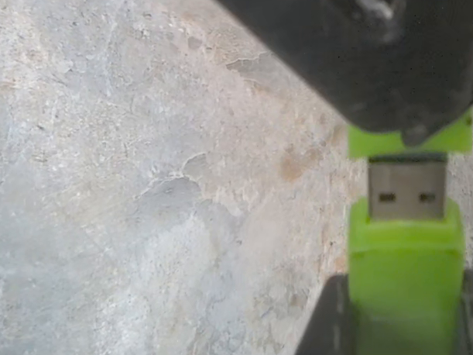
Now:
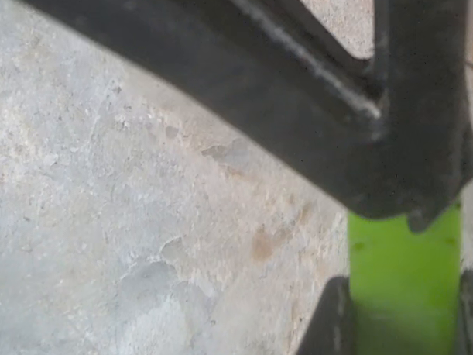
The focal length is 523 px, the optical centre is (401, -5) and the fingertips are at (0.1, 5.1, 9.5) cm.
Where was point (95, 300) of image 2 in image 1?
[114, 215]
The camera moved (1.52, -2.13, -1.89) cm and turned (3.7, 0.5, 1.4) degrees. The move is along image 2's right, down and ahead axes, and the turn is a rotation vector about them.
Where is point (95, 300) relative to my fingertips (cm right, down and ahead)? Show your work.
Same point in image 1: (114, 215)
Lens distortion: small, but non-square pixels can throw off triangulation
Estimated depth ≈ 20.3 cm
Right of the camera ≈ -11.9 cm
Down from the camera ≈ 11.0 cm
Offset = (right, down, depth) − fingertips = (-11.9, 11.0, 20.3) − (0.1, 5.1, 9.5) = (-12.0, 5.9, 10.8) cm
Would closing now pinch that exact spot? no
